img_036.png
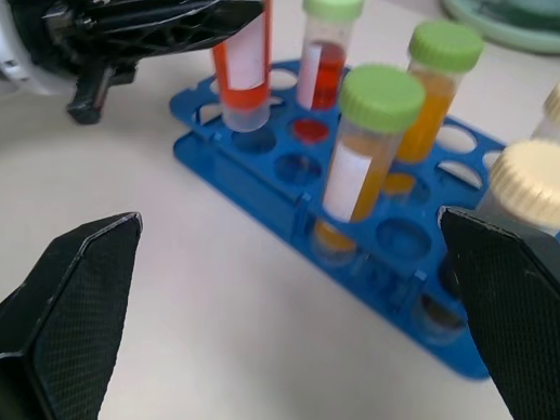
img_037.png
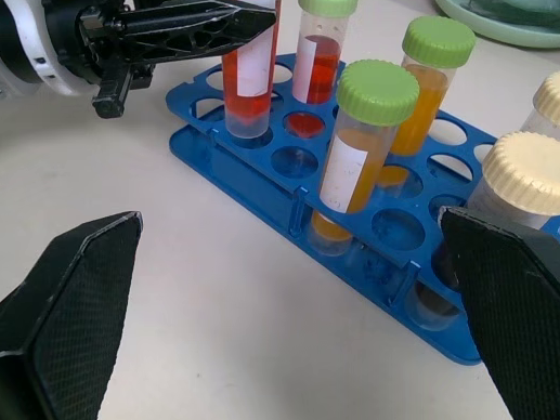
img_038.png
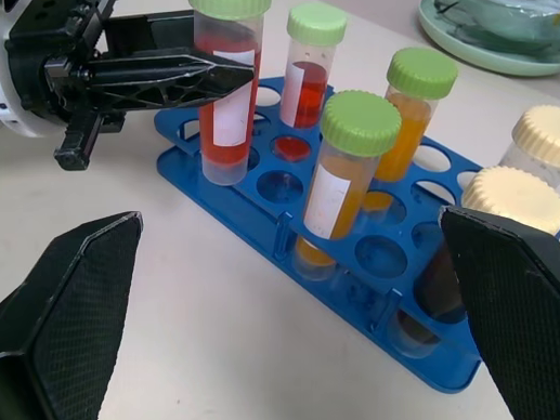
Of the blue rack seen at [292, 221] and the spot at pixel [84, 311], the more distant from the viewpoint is the blue rack seen at [292, 221].
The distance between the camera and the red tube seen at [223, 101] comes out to 20.6 cm.
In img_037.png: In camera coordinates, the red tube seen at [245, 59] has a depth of 21.5 cm.
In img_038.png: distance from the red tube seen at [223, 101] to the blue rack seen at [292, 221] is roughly 7.4 cm
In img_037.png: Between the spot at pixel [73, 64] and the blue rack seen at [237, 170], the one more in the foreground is the spot at pixel [73, 64].
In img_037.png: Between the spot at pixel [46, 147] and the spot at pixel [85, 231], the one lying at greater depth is the spot at pixel [46, 147].
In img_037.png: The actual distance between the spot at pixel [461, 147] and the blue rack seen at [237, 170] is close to 14.3 cm.
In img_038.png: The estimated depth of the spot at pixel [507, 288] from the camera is 7.9 cm.
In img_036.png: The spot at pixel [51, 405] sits 5.8 cm from the camera.
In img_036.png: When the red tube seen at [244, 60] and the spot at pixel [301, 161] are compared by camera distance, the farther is the spot at pixel [301, 161].
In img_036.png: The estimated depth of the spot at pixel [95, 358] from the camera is 7.3 cm.
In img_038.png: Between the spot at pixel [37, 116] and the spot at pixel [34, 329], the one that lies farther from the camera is the spot at pixel [37, 116].
